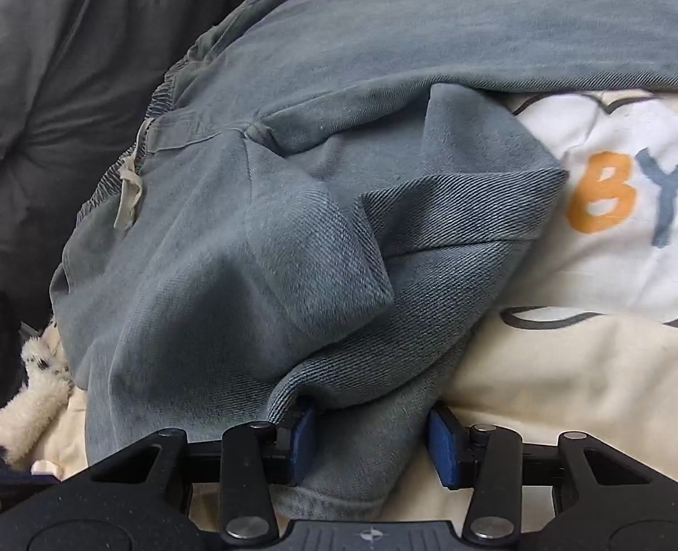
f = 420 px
1. What depth does the camera see the surface at (233, 466) at?
8cm
2. Quick one: depth of the surface at (291, 465)?
9cm
3. What is the distance between the camera and the surface at (269, 319)?
13cm
4. How far apart are the surface at (291, 465) and the surface at (525, 257) in real space, point to point?
11cm
